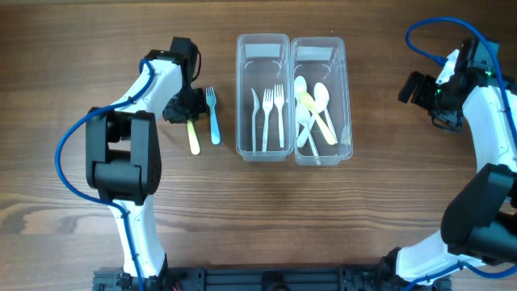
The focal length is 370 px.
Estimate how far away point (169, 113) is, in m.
0.853
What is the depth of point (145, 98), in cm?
56.7
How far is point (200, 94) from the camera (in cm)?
87.2
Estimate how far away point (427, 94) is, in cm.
76.2
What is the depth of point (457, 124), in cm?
78.8
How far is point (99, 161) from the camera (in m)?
0.525
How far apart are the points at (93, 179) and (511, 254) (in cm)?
56.5
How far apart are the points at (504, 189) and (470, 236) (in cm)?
7.2
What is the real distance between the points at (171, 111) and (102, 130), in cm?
34.5
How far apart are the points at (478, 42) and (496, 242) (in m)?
0.366
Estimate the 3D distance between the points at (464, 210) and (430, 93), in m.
0.356
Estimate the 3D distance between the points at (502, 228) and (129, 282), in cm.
60.2
